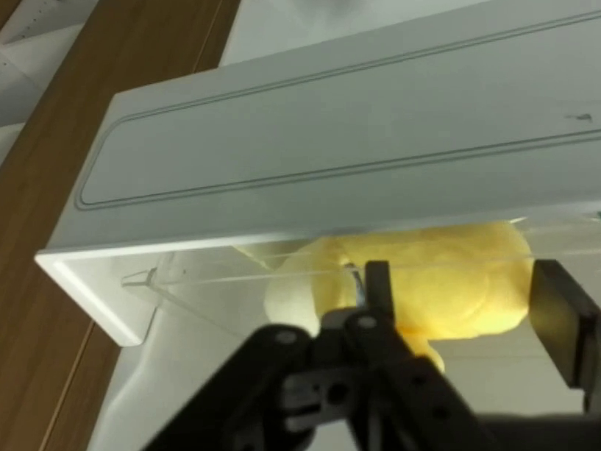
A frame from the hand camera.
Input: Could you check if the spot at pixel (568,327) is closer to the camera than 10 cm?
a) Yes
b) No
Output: b
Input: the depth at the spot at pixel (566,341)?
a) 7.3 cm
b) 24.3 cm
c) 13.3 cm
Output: c
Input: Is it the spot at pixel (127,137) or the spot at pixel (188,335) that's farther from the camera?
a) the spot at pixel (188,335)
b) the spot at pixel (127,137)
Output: a
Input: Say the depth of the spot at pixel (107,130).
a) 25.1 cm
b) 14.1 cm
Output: a
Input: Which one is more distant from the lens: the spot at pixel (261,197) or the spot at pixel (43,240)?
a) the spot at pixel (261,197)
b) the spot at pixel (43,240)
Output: b
